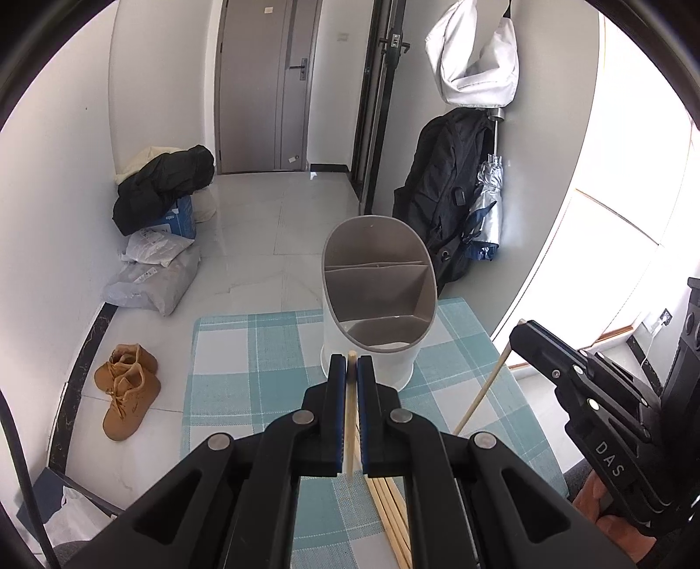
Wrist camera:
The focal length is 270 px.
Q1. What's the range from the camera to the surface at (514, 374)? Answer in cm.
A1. The depth is 76.8 centimeters.

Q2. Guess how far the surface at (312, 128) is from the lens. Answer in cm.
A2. Looks like 205.6 centimeters.

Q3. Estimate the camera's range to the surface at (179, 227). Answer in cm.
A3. Close to 105.8 centimeters.

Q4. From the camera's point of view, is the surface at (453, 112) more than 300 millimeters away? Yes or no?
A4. Yes.

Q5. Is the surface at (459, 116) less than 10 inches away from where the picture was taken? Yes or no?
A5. No.

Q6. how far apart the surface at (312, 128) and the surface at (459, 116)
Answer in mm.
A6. Looks like 2040 millimeters.

